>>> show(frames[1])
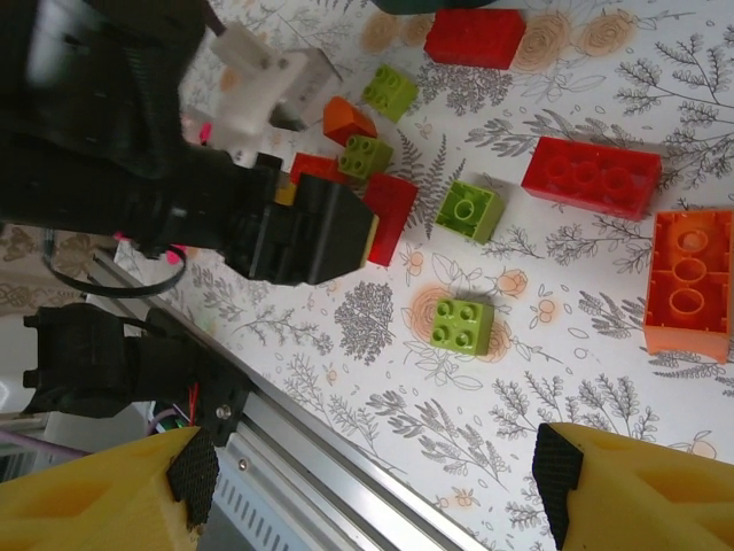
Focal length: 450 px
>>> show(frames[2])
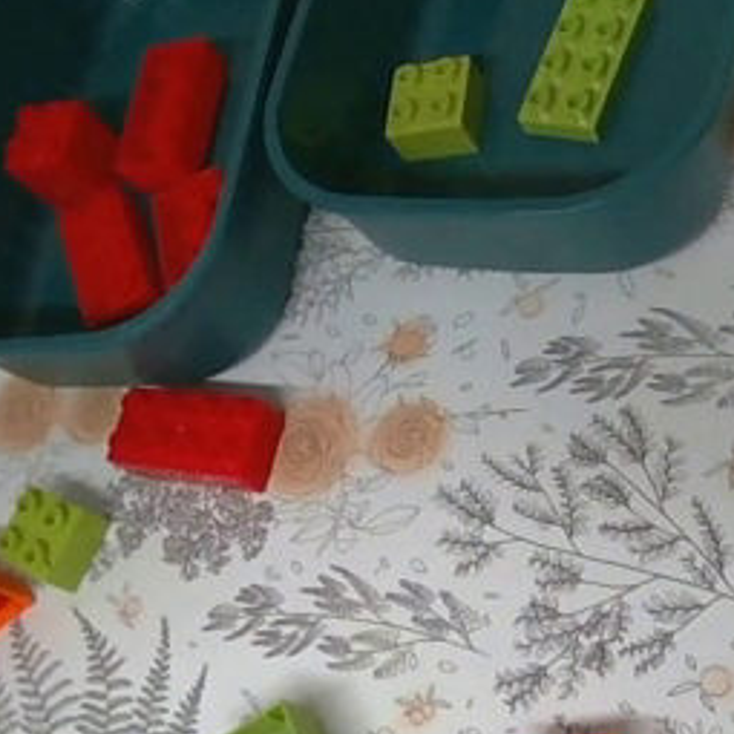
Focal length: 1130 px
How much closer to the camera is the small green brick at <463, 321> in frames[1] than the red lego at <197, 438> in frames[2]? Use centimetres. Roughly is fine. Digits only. 15
